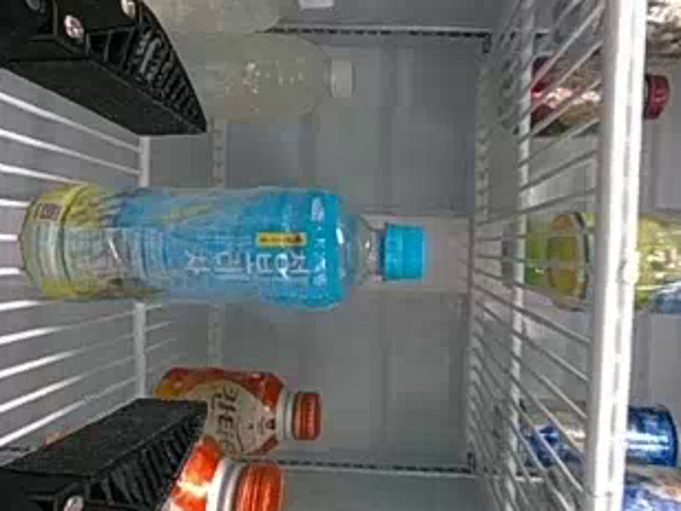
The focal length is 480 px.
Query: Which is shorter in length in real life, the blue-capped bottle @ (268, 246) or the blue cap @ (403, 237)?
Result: blue cap
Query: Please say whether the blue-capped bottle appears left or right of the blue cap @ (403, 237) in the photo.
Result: left
